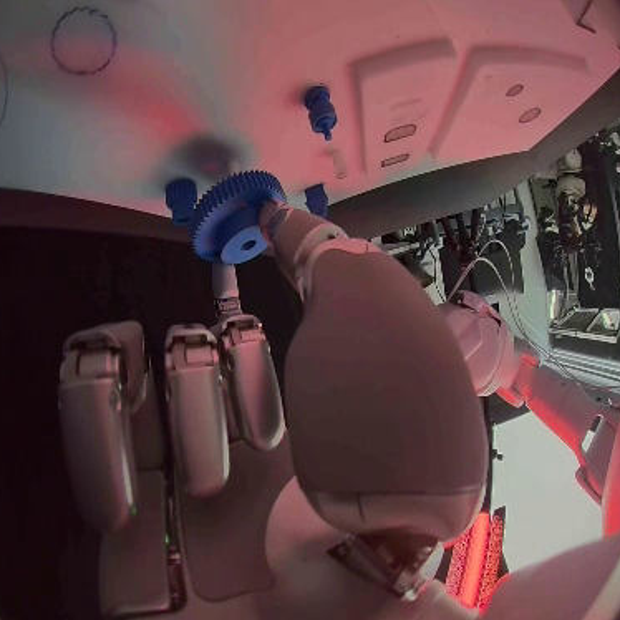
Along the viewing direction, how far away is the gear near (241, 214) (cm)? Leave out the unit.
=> 11
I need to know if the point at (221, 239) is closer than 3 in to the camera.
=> No
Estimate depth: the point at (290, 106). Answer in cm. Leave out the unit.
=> 10
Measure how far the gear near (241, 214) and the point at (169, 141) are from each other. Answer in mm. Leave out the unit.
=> 51
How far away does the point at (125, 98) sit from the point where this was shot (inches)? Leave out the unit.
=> 2
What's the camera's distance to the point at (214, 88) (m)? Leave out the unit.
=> 0.07
